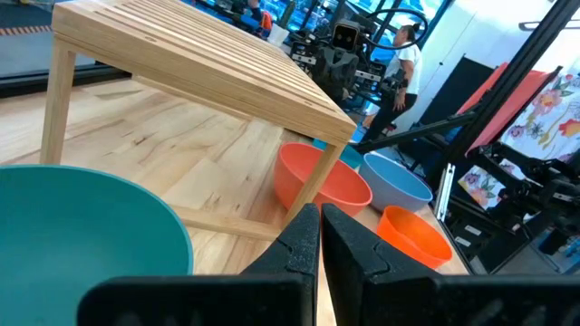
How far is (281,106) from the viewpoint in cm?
27.2

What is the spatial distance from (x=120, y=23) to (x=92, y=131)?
0.23 metres

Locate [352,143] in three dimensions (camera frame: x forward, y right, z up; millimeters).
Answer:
(809, 163, 62)

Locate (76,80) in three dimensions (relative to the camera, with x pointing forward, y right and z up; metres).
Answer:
(0.477, -0.356, 0.141)

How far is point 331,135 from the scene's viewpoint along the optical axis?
0.30m

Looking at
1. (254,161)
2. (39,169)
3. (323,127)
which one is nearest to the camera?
(39,169)

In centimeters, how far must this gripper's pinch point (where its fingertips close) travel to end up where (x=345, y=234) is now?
3.2

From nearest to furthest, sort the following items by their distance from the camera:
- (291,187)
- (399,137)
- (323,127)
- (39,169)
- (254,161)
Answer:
(39,169), (323,127), (291,187), (254,161), (399,137)

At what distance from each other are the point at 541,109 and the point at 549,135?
0.36 meters

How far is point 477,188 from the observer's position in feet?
11.04

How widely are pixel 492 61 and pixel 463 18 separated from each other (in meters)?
0.87

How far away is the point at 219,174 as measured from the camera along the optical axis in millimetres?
449

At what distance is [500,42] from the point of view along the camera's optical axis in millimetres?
4785

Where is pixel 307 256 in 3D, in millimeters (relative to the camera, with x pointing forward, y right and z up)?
(65, 3, -20)

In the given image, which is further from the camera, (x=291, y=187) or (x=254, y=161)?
(x=254, y=161)

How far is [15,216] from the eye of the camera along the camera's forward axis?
0.21m

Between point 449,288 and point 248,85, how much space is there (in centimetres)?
24.3

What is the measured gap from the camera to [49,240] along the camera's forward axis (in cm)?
22.2

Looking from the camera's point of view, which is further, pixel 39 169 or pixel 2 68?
pixel 2 68

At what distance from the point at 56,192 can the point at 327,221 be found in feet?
0.78

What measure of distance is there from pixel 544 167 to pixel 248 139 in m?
0.77

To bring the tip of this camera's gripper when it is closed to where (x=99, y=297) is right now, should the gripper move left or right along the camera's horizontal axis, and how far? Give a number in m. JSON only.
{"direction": "left", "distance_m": 0.034}

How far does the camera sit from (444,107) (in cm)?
500.8

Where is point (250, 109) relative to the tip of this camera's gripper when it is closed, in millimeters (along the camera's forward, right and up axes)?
(158, -49, 71)

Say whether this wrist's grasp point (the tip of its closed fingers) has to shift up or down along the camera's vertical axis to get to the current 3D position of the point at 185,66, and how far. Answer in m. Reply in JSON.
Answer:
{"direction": "up", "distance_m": 0.099}

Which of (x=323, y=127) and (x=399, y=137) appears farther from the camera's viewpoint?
(x=399, y=137)

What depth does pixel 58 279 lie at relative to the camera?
0.697 ft
